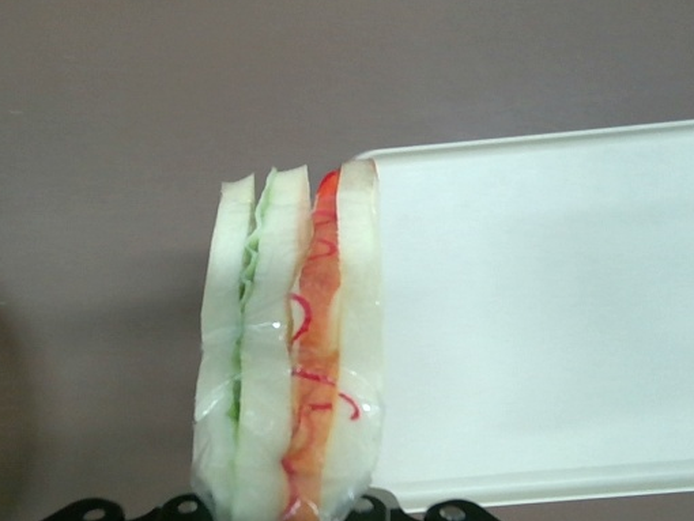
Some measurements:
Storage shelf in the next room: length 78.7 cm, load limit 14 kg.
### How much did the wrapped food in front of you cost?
I can't tell its price from the photo.

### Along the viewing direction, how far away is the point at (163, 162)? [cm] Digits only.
38.0

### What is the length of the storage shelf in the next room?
78.7 cm.

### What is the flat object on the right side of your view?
A white tray.

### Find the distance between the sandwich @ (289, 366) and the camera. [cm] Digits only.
12.1

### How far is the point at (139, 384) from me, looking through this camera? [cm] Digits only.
38.9

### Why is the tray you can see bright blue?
The tray isn't blue; it is white.

